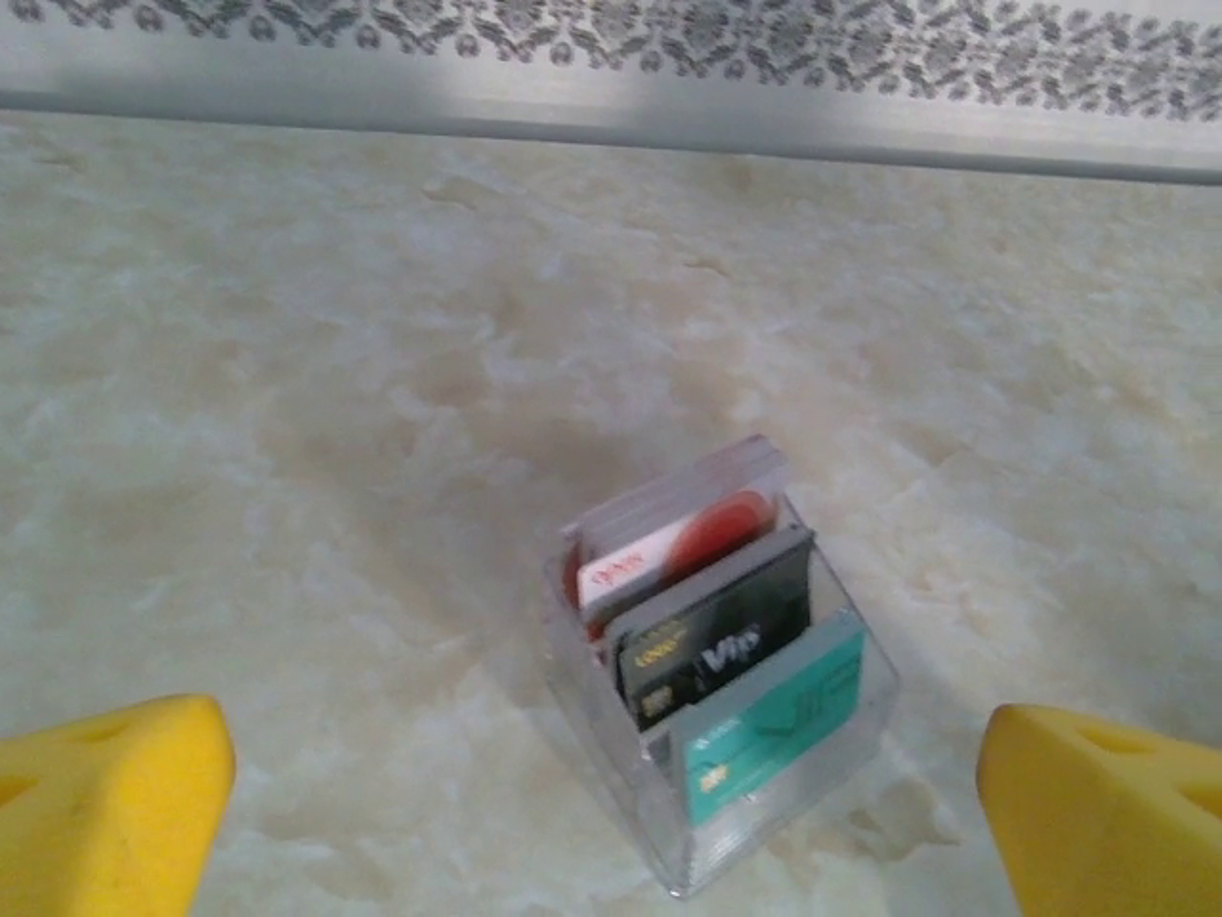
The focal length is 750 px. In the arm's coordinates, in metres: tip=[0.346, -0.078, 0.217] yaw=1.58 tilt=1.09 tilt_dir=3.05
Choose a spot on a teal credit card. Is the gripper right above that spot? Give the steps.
Teal credit card: at (736, 755)
Spot straight below the gripper: (482, 903)
Offset right in the picture ≈ 0.080 m
Offset up in the picture ≈ 0.044 m
Picture right, in the arm's axes = (cos(yaw), sin(yaw)) = (cos(1.58), sin(1.58)) = (-0.009, 1.000)
Picture up, in the arm's axes = (-sin(yaw), cos(yaw)) = (-1.000, -0.009)
Move = offset right · picture right + offset up · picture up = 0.080 · (-0.009, 1.000) + 0.044 · (-1.000, -0.009) = (-0.045, 0.080) m
New position = tip + move = (0.346, -0.078) + (-0.045, 0.080) = (0.301, 0.002) m
Length of the move = √((-0.045)² + 0.080²) = 0.092 m
Lined up (within 0.02 m)? 0.092 ≥ 0.02, so no
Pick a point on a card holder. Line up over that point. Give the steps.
Card holder: at (701, 784)
Spot straight below the gripper: (482, 903)
Offset right in the picture ≈ 0.069 m
Offset up in the picture ≈ 0.034 m
Picture right, in the arm's axes = (cos(yaw), sin(yaw)) = (cos(1.58), sin(1.58)) = (-0.009, 1.000)
Picture up, in the arm's axes = (-sin(yaw), cos(yaw)) = (-1.000, -0.009)
Move = offset right · picture right + offset up · picture up = 0.069 · (-0.009, 1.000) + 0.034 · (-1.000, -0.009) = (-0.035, 0.069) m
New position = tip + move = (0.346, -0.078) + (-0.035, 0.069) = (0.311, -0.009) m
Length of the move = √((-0.035)² + 0.069²) = 0.077 m
Lined up already (within 0.02 m)? 0.077 ≥ 0.02, so no
